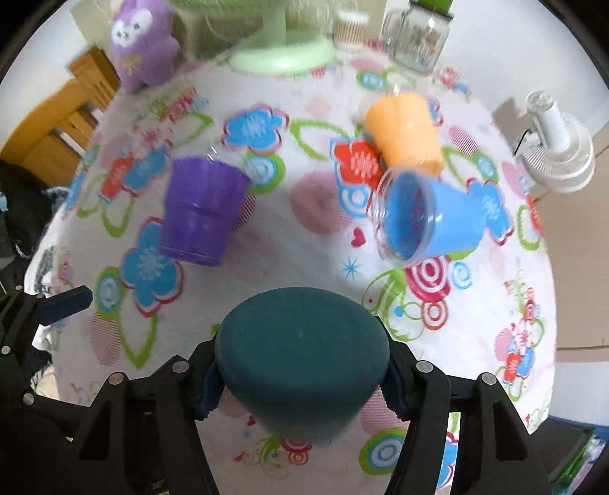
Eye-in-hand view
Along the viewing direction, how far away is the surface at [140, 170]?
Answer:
~22.3 centimeters
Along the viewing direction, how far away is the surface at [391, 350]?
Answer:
~8.5 centimeters
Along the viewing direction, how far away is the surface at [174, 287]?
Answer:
~19.0 centimeters
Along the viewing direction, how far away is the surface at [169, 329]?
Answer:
~18.1 centimeters
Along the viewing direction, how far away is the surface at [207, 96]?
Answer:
~25.1 centimeters
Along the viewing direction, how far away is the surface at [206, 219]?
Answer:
~14.8 centimeters
